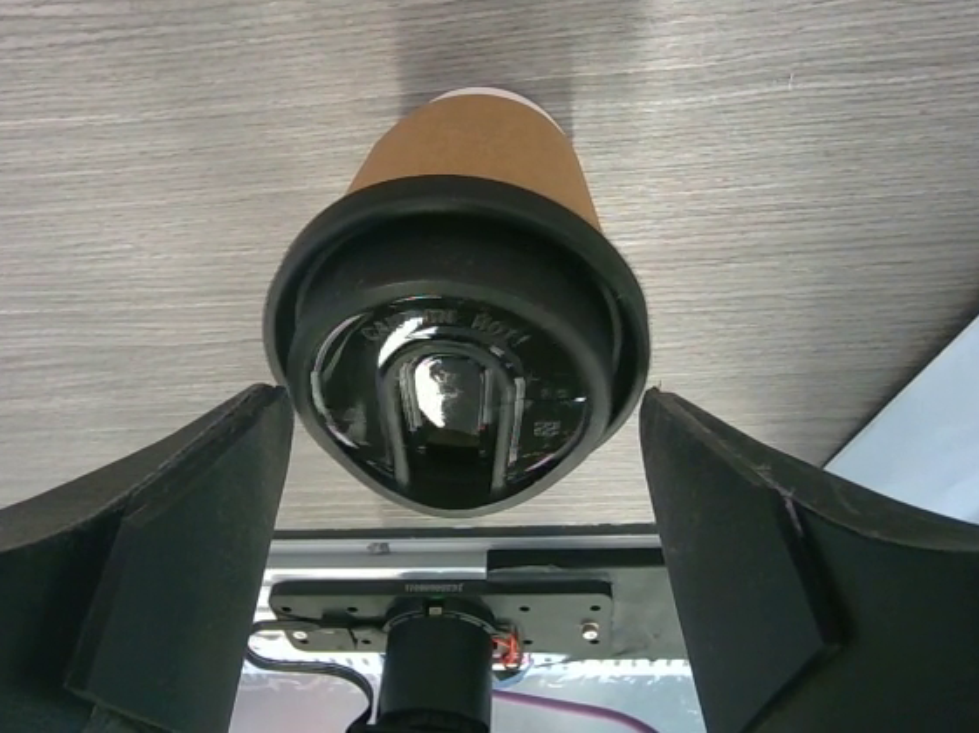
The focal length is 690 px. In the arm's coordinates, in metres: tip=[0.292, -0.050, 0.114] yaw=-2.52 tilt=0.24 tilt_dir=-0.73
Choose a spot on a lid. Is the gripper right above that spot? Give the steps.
Lid: pixel (463, 349)
Spot straight below the gripper: (464, 401)
Offset right in the picture ≈ 0.001 m
Offset up in the picture ≈ 0.022 m
Picture right, in the arm's axes = (cos(yaw), sin(yaw)) = (cos(-2.52), sin(-2.52)) = (-0.813, -0.582)
Picture up, in the arm's axes = (-sin(yaw), cos(yaw)) = (0.582, -0.813)
Move = offset right · picture right + offset up · picture up = 0.001 · (-0.813, -0.582) + 0.022 · (0.582, -0.813) = (0.012, -0.018) m
Goal = tip + move = (0.292, -0.050) + (0.012, -0.018) = (0.304, -0.068) m
Distance to move = √(0.012² + (-0.018)²) = 0.022 m
Lined up (within 0.02 m)? 0.022 ≥ 0.02, so no
